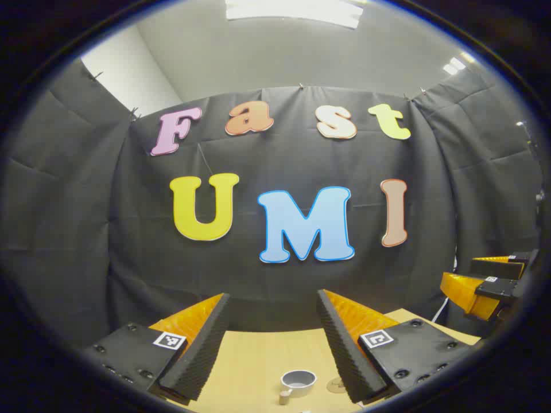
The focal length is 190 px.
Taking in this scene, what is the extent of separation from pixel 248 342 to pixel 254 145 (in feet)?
2.76

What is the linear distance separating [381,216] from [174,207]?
92.3 centimetres

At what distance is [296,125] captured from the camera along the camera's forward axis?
746 mm

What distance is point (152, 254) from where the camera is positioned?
0.71 metres

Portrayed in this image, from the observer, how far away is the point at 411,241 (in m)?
0.66

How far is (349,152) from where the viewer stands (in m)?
0.73

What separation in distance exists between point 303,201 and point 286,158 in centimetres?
21.8

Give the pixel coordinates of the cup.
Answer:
(297, 384)

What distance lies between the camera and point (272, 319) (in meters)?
0.66

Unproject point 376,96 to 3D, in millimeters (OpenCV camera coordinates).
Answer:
(597, -743, 758)

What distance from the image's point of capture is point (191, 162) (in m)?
0.74

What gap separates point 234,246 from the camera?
2.358 ft

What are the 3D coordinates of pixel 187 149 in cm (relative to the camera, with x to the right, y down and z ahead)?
(-41.2, -30.7, 75.0)

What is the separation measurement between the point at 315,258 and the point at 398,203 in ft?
1.54

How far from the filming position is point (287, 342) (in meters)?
0.41
